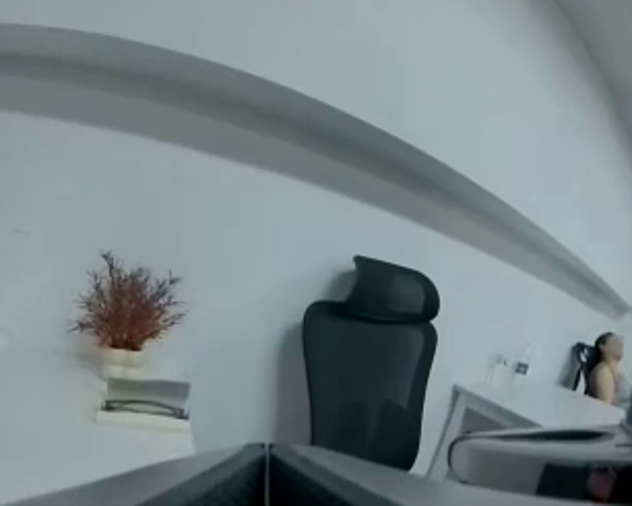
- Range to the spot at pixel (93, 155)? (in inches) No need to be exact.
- I'd estimate 24 inches.
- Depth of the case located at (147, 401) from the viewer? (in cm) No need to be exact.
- That's 45 centimeters.
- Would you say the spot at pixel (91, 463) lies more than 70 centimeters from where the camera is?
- No.
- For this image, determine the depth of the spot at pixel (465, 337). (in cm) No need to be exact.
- That's 123 centimeters.
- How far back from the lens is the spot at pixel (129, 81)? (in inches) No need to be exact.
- Maybe 25 inches.
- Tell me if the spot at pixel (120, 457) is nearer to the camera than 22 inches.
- Yes.
